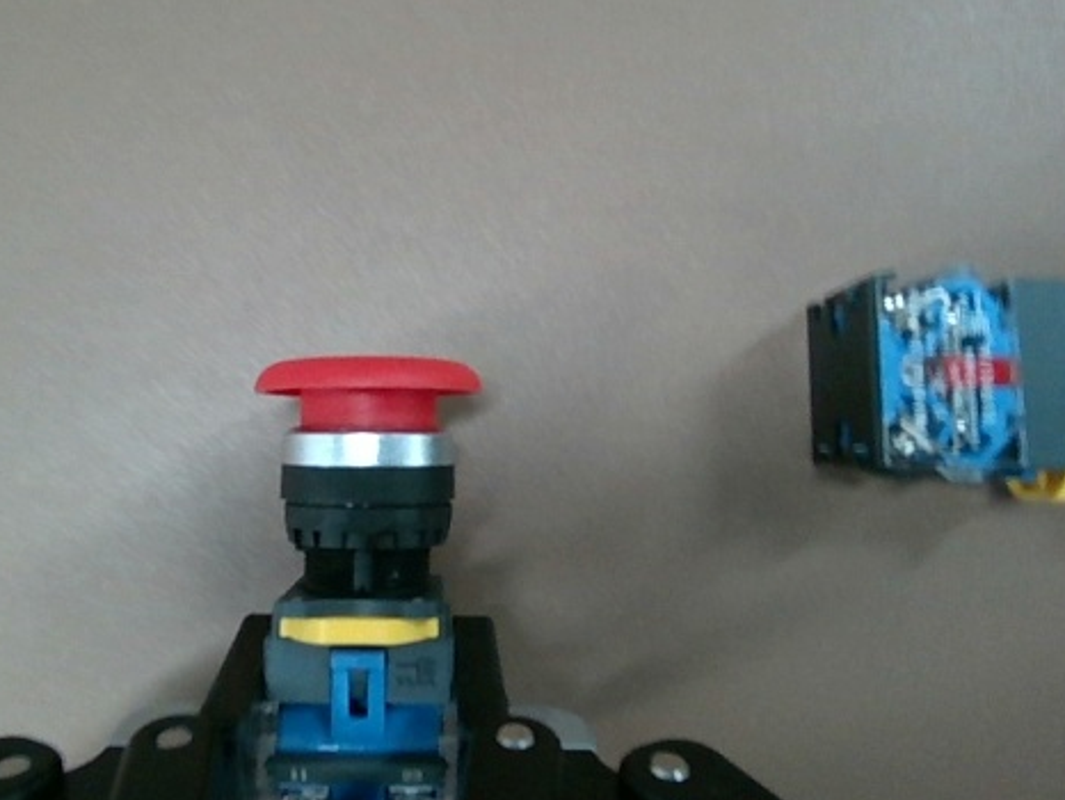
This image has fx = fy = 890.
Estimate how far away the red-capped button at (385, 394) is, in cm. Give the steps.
Real size: about 3.2 cm
Opposite edges: (273, 394), (465, 394)
Apparent size = 465 - 273 = 192 px
Distance = focal length * real size / apparent size = 890 * 3.2 / 192 = 14.8 cm
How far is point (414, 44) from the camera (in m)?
0.186
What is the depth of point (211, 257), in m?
0.180
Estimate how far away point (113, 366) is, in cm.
17.7
